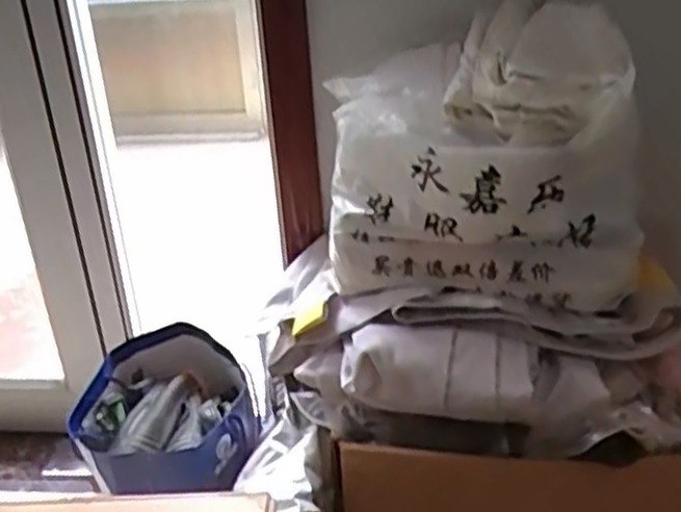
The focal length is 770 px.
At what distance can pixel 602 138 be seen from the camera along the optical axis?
73.0 cm

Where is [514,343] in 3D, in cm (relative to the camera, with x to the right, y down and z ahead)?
(18.9, 9.6, 84.7)

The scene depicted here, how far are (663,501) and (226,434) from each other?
21.25 inches

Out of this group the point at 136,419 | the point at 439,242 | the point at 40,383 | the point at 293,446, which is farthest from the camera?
the point at 40,383

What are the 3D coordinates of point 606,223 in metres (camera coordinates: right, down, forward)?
(0.286, -0.035, 0.834)

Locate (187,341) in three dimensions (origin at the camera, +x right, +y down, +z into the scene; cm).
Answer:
(-24.0, 13.5, 121.6)

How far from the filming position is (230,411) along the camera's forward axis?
1.047 meters

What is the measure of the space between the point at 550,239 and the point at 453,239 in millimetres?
109

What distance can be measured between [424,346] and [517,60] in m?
0.313

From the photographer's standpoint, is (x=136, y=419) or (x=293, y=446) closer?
(x=293, y=446)

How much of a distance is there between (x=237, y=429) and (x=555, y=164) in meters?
0.566

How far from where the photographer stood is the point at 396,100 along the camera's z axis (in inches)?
32.03

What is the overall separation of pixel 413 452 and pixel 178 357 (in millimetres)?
464

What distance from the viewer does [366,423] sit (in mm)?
921

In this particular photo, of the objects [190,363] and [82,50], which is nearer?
[82,50]

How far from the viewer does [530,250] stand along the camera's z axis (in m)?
0.881

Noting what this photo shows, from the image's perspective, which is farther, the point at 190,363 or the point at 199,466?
the point at 190,363

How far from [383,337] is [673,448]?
338 mm

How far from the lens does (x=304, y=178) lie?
45.79 inches

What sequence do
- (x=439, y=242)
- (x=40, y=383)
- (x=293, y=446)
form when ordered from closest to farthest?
(x=439, y=242) → (x=293, y=446) → (x=40, y=383)

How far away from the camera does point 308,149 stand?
112.9 centimetres

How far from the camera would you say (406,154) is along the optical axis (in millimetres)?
813

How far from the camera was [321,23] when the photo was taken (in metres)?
1.000
